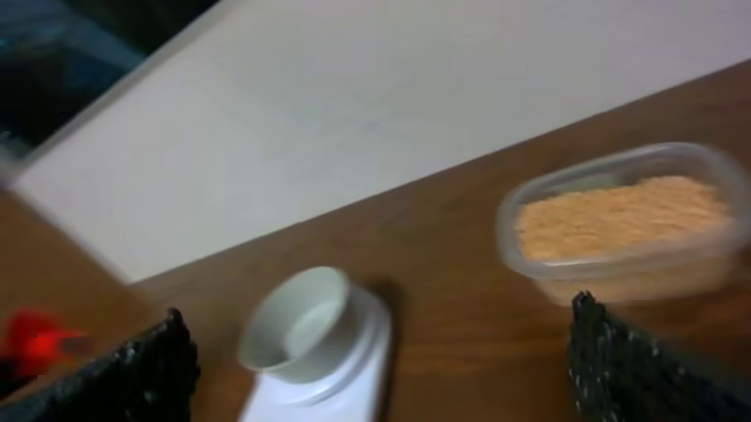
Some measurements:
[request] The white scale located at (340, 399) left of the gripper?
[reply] Yep.
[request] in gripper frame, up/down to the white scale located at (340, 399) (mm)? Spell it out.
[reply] Two hundred twenty-two millimetres down.
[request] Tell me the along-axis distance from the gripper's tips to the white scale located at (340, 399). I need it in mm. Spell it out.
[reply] One hundred sixty-four millimetres.
